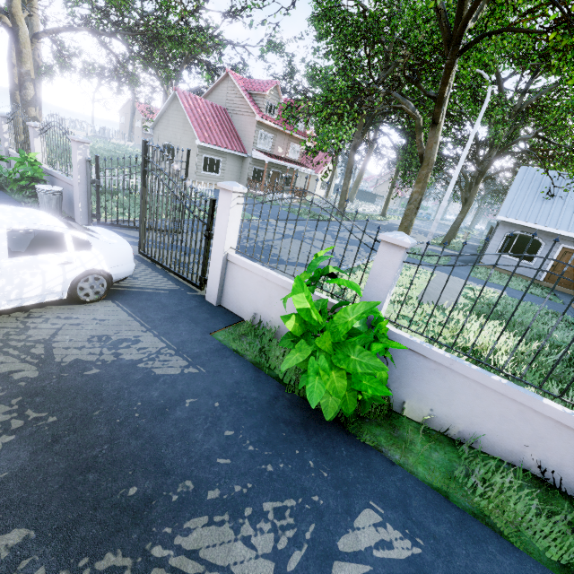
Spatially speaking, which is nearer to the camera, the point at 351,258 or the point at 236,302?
the point at 236,302

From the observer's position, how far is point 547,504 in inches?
130

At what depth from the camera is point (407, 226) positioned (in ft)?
36.6

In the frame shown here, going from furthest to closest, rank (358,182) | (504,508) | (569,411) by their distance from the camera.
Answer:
(358,182) → (569,411) → (504,508)

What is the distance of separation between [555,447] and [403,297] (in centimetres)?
586

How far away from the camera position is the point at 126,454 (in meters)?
3.00

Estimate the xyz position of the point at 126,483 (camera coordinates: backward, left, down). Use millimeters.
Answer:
(-2744, 1539, 1882)

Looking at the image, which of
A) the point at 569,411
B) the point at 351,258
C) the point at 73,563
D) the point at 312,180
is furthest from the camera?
the point at 312,180

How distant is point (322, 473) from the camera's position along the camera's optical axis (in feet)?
10.8

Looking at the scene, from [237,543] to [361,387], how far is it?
1936 mm

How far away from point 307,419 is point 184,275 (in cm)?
463

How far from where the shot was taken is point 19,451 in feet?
9.16

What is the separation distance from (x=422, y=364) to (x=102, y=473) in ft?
13.3

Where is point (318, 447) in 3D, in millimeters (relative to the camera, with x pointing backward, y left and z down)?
(-3592, -398, 2015)

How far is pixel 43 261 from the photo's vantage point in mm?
4496

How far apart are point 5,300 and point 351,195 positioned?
163 ft

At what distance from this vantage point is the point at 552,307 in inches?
491

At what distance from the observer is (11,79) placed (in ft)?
49.5

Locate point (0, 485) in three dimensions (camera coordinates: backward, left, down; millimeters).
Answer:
(-2512, 2508, 1739)

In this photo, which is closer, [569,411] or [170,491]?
[170,491]

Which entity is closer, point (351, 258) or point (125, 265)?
point (125, 265)

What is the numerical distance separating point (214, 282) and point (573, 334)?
11.4 meters

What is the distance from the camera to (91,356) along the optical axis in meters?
4.14
